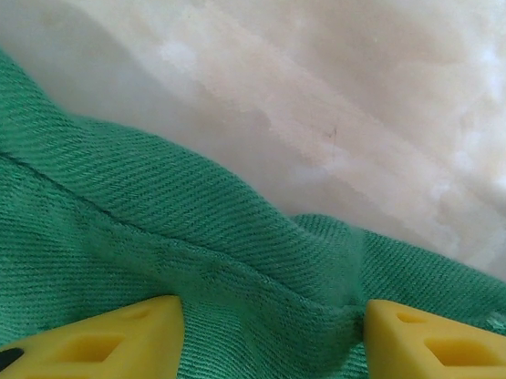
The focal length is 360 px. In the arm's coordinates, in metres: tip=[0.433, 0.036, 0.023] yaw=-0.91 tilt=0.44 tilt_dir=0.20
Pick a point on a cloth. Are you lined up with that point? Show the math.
Cloth: pixel (108, 217)
Going straight down, the gripper lands at: (275, 315)
Gap right in the image ≈ -0.038 m
Gap up in the image ≈ 0.028 m
Image right, in the arm's axes = (cos(yaw), sin(yaw)) = (cos(-0.91), sin(-0.91)) = (0.614, -0.790)
Image up, in the arm's axes = (-sin(yaw), cos(yaw)) = (0.790, 0.614)
Move = gap right * image right + gap up * image up = -0.038 * (0.614, -0.790) + 0.028 * (0.790, 0.614) = (-0.001, 0.047) m
Goal = tip + move = (0.433, 0.036) + (-0.001, 0.047) = (0.432, 0.083) m
Distance to move = sqrt((-0.001)^2 + 0.047^2) = 0.047 m
Lined up (within 0.02 m)? 0.047 >= 0.02, so no
